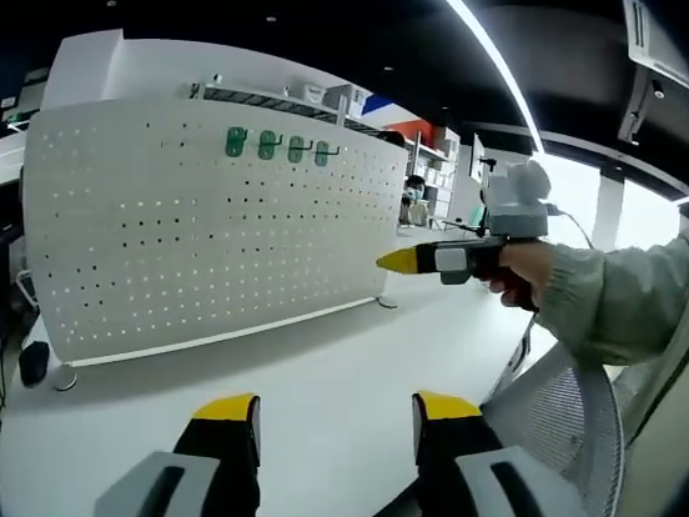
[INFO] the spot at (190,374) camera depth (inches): 12.0
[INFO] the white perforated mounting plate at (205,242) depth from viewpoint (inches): 13.3
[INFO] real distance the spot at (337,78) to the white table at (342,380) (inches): 149.0
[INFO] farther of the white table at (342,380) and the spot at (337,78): spot at (337,78)
